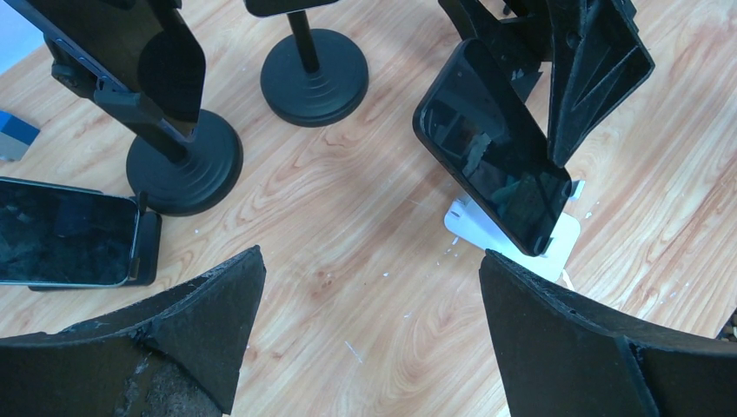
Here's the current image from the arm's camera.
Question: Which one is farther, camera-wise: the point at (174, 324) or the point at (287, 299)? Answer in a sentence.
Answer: Checking the point at (174, 324) against the point at (287, 299), the farther from the camera turns out to be the point at (287, 299).

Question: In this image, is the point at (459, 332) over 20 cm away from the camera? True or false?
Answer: true

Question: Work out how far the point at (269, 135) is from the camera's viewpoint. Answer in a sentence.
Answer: From the viewpoint of this photo, the point at (269, 135) is 38.2 cm away.

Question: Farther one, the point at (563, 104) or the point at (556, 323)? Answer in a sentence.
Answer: Of the point at (563, 104) and the point at (556, 323), the more distant from the viewpoint is the point at (563, 104).

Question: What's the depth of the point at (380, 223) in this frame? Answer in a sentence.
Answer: The distance between the lens and the point at (380, 223) is 35.1 cm.

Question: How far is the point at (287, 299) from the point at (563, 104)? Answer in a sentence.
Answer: The point at (287, 299) and the point at (563, 104) are 26.3 cm apart.

